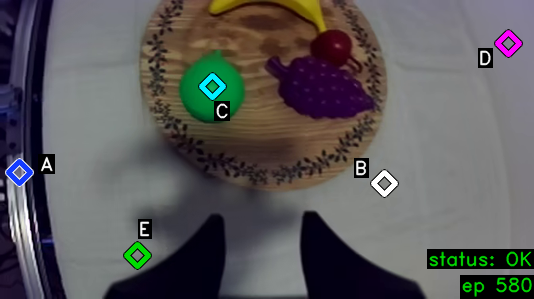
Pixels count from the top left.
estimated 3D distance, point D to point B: 35.2 centimetres
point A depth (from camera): 26.8 centimetres
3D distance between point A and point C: 25.6 centimetres
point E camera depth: 29.2 centimetres
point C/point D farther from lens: Point D
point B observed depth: 37.1 centimetres
